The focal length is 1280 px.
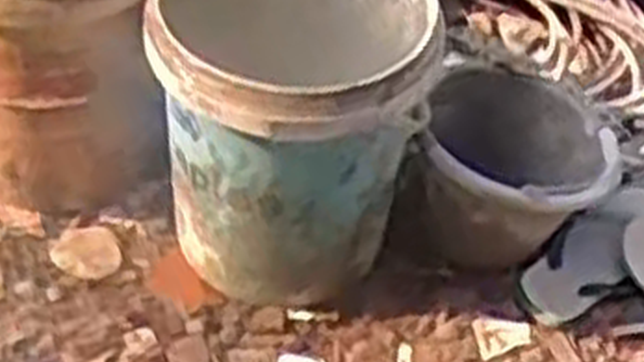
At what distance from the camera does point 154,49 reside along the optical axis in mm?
1323

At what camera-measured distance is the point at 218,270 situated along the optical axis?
148.4 cm

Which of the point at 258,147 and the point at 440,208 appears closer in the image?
the point at 258,147

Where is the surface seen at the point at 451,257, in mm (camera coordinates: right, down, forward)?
(156, 92, 1560)

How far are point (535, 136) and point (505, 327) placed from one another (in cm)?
27.1

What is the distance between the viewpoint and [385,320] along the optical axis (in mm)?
1506

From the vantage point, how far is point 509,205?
1442 millimetres

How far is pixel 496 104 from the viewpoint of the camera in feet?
5.248

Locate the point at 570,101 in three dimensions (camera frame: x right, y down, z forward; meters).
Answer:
(0.321, -0.104, 1.674)

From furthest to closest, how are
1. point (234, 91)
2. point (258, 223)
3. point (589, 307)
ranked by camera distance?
point (589, 307) > point (258, 223) > point (234, 91)

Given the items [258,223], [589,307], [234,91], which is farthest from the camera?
[589,307]

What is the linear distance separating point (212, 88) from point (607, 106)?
652 millimetres

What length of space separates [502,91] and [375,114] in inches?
13.26

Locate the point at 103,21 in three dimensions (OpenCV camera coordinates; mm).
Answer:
(-241, -175, 1395)

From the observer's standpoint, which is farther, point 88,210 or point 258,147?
point 88,210

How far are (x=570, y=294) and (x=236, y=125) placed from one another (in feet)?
1.669

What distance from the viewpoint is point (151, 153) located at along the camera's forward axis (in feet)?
5.238

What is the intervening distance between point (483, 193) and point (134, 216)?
0.449m

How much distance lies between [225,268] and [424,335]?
242 millimetres

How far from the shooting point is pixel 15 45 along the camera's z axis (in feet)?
4.511

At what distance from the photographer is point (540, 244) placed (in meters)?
1.576

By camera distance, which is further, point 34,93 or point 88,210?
point 88,210

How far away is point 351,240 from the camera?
1.468m
